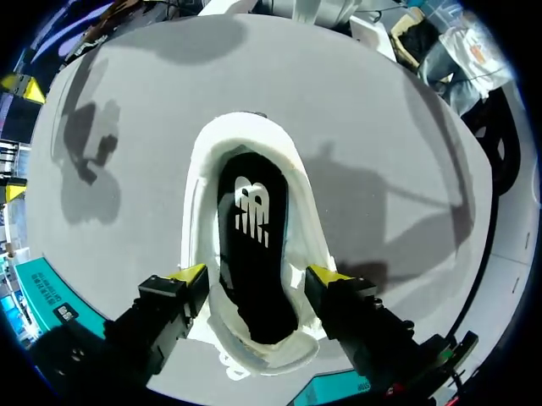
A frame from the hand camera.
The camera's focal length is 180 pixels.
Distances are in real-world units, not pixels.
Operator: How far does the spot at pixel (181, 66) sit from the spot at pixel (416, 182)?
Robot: 38.5 centimeters
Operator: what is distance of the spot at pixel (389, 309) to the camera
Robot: 20.7 centimeters
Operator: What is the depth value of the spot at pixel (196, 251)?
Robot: 11.1 centimeters
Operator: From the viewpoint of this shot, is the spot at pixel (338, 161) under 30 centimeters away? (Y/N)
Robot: Y
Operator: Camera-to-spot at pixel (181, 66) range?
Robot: 18.0 centimeters
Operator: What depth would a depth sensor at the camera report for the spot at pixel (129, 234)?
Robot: 18.8 centimeters
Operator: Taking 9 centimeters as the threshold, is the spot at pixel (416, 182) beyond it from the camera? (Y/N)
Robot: Y
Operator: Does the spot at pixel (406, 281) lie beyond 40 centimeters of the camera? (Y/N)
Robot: N
